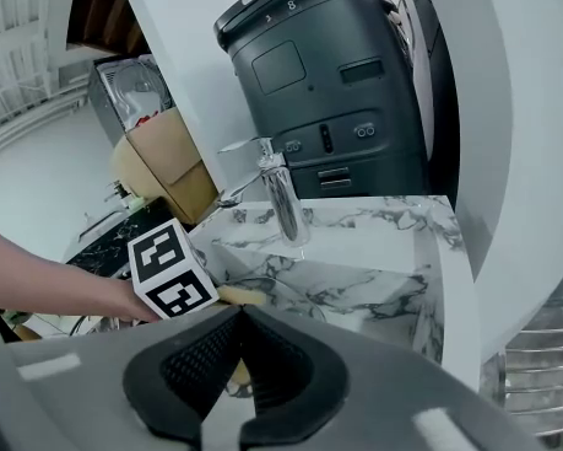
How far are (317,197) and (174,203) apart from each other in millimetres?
576

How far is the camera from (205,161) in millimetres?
733

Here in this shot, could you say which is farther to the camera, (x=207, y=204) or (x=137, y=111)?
(x=137, y=111)

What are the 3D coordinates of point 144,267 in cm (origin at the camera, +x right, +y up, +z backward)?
(-12.9, -4.2, -14.4)

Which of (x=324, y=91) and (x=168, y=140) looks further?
(x=168, y=140)

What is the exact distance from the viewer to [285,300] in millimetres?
375

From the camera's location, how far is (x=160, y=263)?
5.83 inches

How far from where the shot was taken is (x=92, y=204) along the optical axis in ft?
5.196

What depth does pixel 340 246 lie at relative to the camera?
280 mm

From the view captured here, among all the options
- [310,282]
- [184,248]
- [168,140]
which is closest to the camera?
[184,248]

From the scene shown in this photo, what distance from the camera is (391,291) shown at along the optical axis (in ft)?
0.771

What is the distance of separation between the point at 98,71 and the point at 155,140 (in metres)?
1.190

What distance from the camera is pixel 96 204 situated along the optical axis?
1.629 meters

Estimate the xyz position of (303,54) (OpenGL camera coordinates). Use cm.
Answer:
(8.3, 46.9, -40.8)

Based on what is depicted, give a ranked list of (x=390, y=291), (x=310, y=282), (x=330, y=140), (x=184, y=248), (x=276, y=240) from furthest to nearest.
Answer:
(x=330, y=140)
(x=276, y=240)
(x=310, y=282)
(x=390, y=291)
(x=184, y=248)

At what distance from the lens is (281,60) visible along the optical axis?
439 mm

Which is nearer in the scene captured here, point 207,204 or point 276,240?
point 276,240

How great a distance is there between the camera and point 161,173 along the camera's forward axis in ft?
1.962

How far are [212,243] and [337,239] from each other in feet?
0.866

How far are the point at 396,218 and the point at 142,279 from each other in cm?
32.1

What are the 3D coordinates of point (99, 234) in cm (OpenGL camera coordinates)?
(-70.8, -4.2, -51.9)

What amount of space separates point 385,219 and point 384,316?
15.1cm

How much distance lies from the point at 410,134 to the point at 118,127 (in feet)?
5.847
